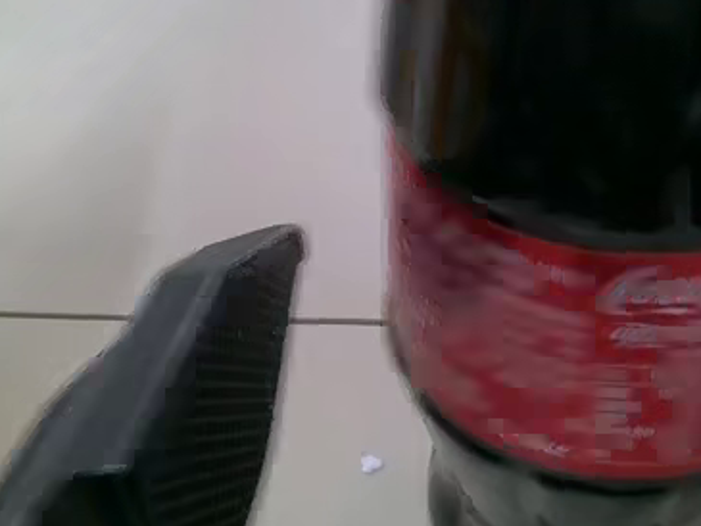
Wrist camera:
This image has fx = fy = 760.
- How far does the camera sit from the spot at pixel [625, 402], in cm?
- 7.2 centimeters
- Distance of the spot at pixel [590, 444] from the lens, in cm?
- 7.5 centimeters
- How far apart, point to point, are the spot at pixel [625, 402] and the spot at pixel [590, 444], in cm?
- 0.6 centimeters
